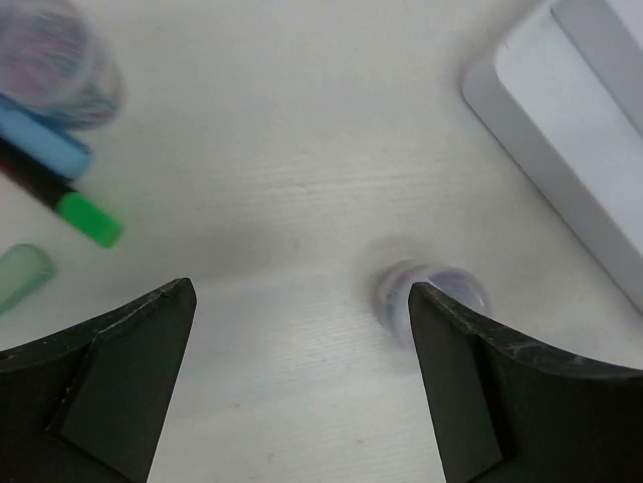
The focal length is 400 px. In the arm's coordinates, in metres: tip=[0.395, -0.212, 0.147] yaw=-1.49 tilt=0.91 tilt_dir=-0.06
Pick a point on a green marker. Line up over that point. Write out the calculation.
Green marker: pixel (41, 181)
Spot straight below the gripper: (274, 270)
Gap right in the picture ≈ -0.139 m
Gap up in the picture ≈ 0.054 m
Picture right, in the arm's axes = (cos(yaw), sin(yaw)) = (cos(-1.49), sin(-1.49)) = (0.081, -0.997)
Picture up, in the arm's axes = (-sin(yaw), cos(yaw)) = (0.997, 0.081)
Move = gap right × picture right + gap up × picture up = -0.139 × (0.081, -0.997) + 0.054 × (0.997, 0.081) = (0.043, 0.143) m
New position = tip + move = (0.395, -0.212) + (0.043, 0.143) = (0.438, -0.069) m
Distance to move = √(0.043² + 0.143²) = 0.149 m
Already lined up (within 0.02 m)? 0.149 ≥ 0.02, so no
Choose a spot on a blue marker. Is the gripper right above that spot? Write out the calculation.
Blue marker: pixel (47, 145)
Spot straight below the gripper: (274, 270)
Gap right in the picture ≈ -0.138 m
Gap up in the picture ≈ 0.076 m
Picture right, in the arm's axes = (cos(yaw), sin(yaw)) = (cos(-1.49), sin(-1.49)) = (0.081, -0.997)
Picture up, in the arm's axes = (-sin(yaw), cos(yaw)) = (0.997, 0.081)
Move = gap right × picture right + gap up × picture up = -0.138 × (0.081, -0.997) + 0.076 × (0.997, 0.081) = (0.065, 0.144) m
New position = tip + move = (0.395, -0.212) + (0.065, 0.144) = (0.460, -0.068) m
Distance to move = √(0.065² + 0.144²) = 0.158 m
Lined up (within 0.02 m)? 0.158 ≥ 0.02, so no
